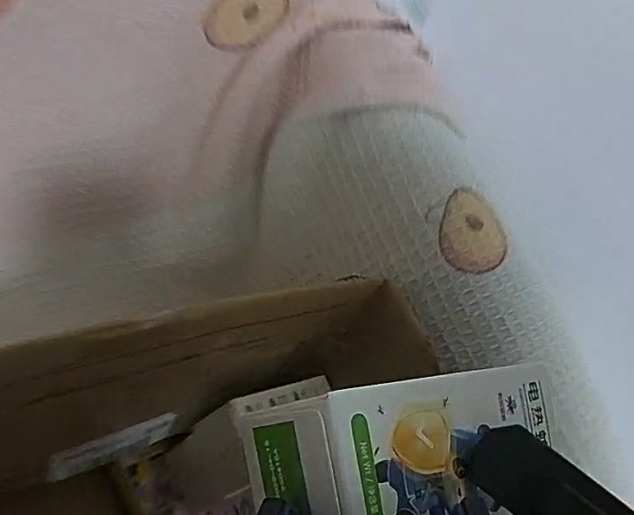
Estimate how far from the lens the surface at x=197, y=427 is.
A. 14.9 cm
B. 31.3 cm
B.
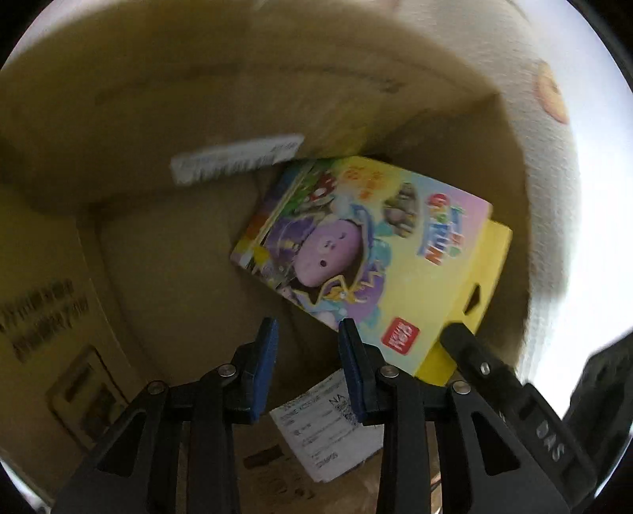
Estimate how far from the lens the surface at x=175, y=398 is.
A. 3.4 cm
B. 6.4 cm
B.
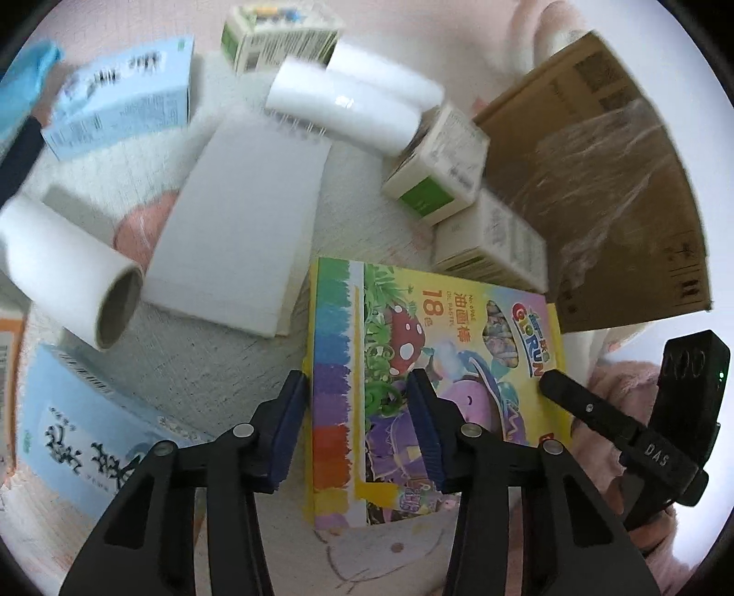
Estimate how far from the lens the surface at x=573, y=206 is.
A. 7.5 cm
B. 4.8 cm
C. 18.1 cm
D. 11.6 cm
C.
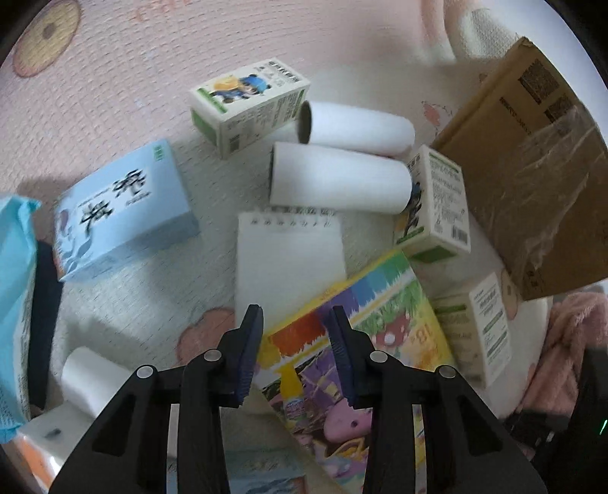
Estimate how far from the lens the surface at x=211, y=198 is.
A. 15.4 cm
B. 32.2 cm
A.
